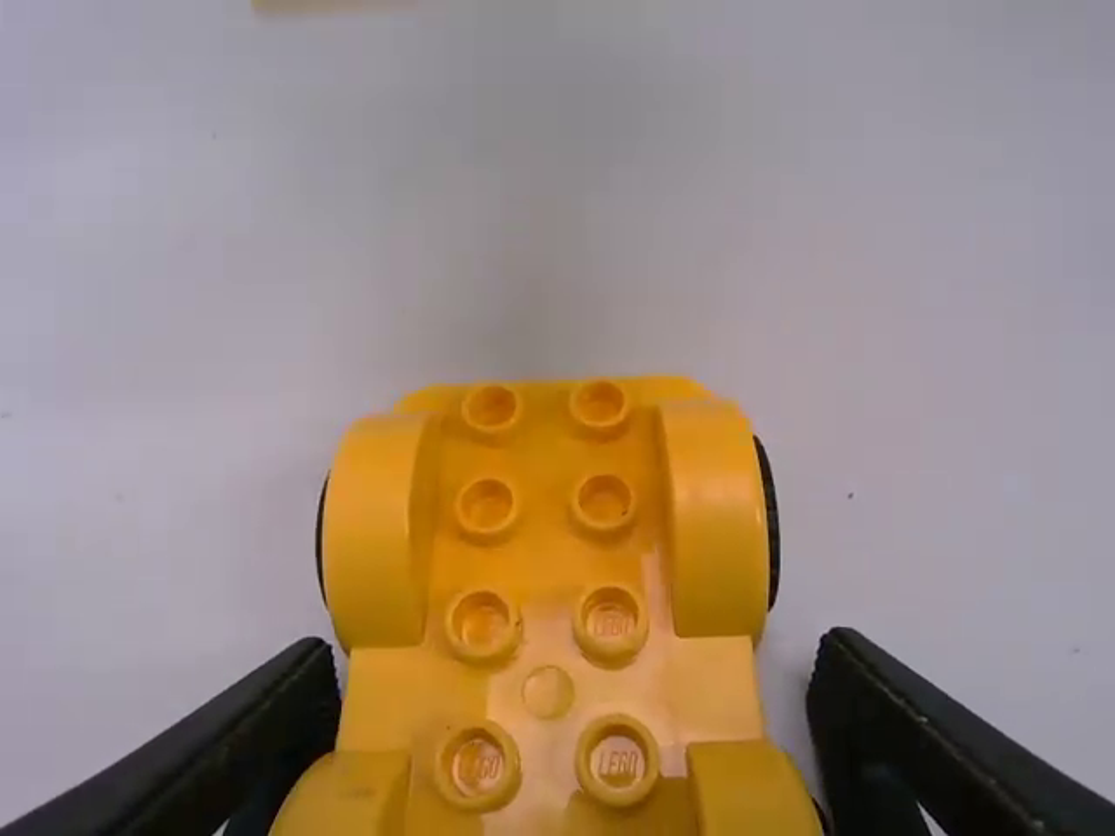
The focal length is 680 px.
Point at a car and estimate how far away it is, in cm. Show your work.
Location: (544, 584)
Edge pixels: (326, 606), (769, 606)
Span in the image = 769 - 326 = 443 px
Real span ≈ 5.0 cm
Distance from the camera = focal length · real span / span in the image = 680 · 5.0 / 443 = 7.7 cm
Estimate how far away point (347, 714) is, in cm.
7.4
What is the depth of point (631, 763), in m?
0.071
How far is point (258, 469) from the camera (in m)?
0.125
